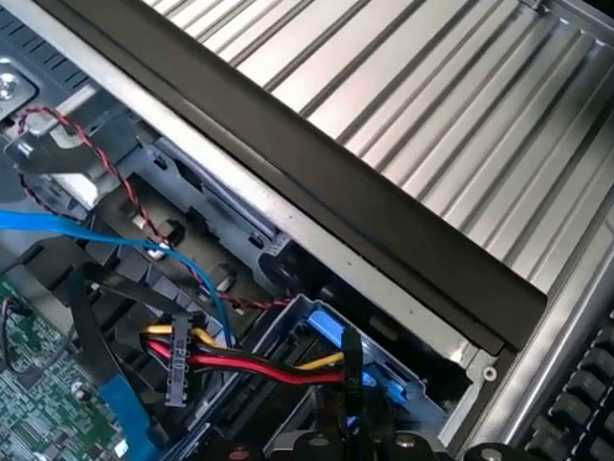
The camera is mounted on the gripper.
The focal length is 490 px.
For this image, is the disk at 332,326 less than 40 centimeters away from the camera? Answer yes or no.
yes
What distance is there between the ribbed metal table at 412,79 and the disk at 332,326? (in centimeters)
Roughly 31.4 centimeters in a straight line.
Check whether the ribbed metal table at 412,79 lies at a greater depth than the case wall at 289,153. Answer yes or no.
yes
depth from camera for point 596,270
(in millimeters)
That's 373 millimeters.
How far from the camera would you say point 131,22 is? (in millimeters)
214 millimeters from the camera.
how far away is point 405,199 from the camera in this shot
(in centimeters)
The depth is 19.2 centimeters.
